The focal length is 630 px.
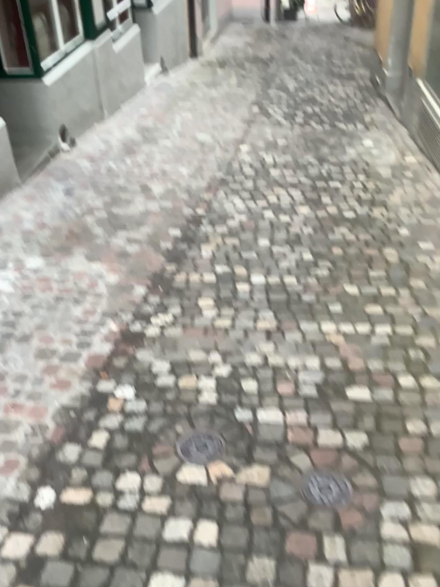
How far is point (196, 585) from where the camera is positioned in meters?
1.77

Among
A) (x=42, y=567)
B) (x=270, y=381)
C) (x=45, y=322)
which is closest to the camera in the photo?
(x=42, y=567)

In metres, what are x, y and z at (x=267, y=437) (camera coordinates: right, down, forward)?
(0.18, 0.56, 2.42)

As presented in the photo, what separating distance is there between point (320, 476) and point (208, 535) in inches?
18.6

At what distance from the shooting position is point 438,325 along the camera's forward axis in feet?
10.2

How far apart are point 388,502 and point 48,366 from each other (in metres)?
1.54

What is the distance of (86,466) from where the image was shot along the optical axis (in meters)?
2.26

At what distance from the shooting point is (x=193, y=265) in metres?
3.70

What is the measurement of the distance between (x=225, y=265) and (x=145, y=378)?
116cm

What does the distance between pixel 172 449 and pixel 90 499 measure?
37 centimetres

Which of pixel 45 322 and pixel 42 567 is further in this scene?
pixel 45 322

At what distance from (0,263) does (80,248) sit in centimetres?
51

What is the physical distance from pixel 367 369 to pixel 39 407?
4.59ft

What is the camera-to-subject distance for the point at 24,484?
85.7 inches

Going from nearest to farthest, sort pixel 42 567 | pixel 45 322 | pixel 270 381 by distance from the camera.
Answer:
pixel 42 567
pixel 270 381
pixel 45 322

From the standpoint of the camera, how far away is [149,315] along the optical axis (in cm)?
317

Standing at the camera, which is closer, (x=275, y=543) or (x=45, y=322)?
(x=275, y=543)

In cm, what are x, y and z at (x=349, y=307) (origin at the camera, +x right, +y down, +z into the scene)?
(67, 7, 325)

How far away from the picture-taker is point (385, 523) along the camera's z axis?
2.01m

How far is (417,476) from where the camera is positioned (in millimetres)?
2192

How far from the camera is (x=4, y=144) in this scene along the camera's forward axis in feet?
15.1

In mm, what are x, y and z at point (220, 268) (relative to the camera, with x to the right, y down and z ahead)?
(-1, -143, 3652)
